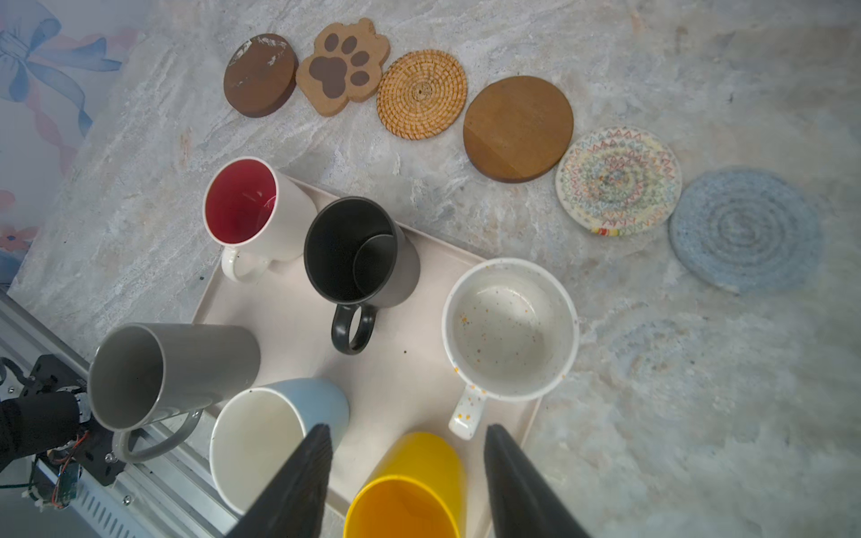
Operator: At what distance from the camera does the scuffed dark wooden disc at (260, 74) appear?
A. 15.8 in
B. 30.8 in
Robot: A
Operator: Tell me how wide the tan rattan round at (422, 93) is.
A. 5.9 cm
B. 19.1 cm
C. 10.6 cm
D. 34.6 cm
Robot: C
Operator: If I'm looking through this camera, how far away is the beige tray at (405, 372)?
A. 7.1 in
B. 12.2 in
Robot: B
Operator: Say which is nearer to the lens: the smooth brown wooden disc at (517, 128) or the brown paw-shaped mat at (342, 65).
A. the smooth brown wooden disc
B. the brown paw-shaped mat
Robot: A
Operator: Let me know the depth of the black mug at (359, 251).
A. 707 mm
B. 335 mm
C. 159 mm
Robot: B
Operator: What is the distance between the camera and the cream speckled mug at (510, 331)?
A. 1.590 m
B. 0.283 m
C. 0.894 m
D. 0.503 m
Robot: B
